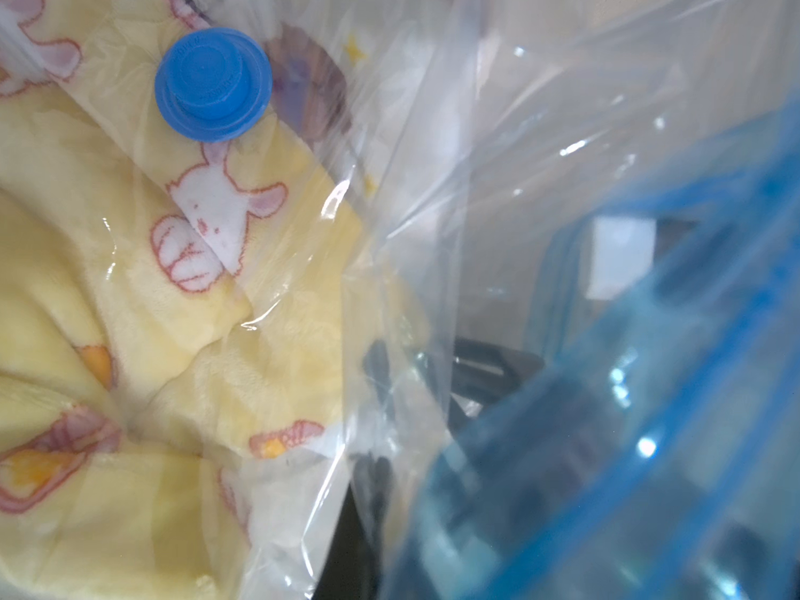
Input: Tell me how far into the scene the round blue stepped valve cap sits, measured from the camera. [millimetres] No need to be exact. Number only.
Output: 150
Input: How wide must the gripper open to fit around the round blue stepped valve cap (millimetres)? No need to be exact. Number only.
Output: 48
